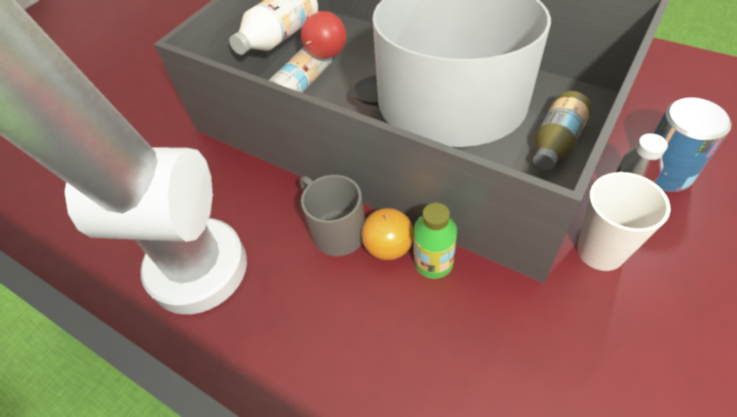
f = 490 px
(1) Check the photo: how much farther is the bottle at column 271, row 23 than the can at column 689, row 140 (metres)? Roughly is fine.
Solution: Just about 0.15 meters.
(2) Please estimate how far the mug at column 332, row 206 lies from the spot at column 386, row 141. (Unit: metres) Roughly is fine.
Solution: It's about 0.16 meters.
(3) Between the mug at column 332, row 206 and the spot at column 96, row 12, which is nearer the lens?
Solution: The mug at column 332, row 206.
